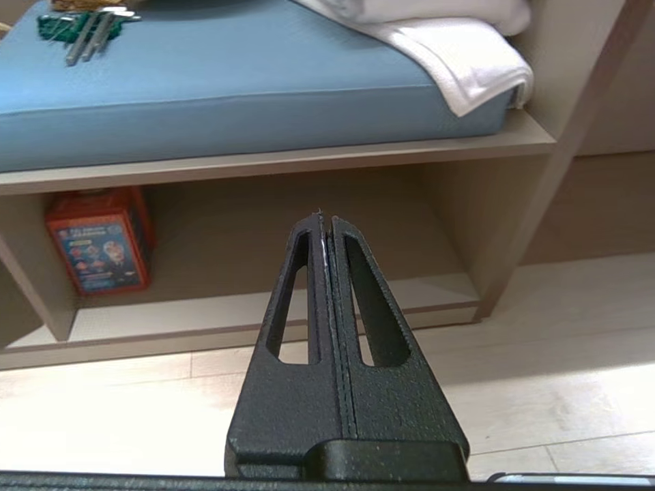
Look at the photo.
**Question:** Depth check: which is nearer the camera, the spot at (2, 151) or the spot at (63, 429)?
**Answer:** spot at (2, 151)

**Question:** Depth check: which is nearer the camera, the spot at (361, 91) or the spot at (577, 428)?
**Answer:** spot at (361, 91)

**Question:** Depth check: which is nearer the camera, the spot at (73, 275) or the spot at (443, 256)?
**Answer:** spot at (73, 275)

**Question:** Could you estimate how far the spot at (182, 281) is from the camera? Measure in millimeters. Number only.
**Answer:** 858

